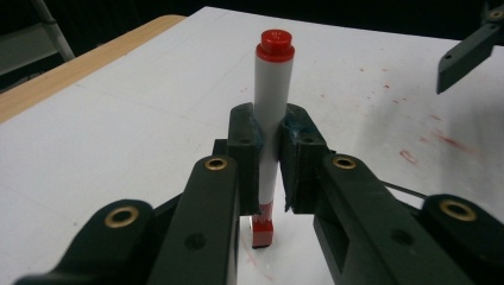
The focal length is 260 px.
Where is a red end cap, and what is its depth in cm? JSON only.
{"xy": [275, 49], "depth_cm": 8.1}
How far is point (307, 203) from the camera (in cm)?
9.0
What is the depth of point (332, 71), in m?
0.299
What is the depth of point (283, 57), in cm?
8.3
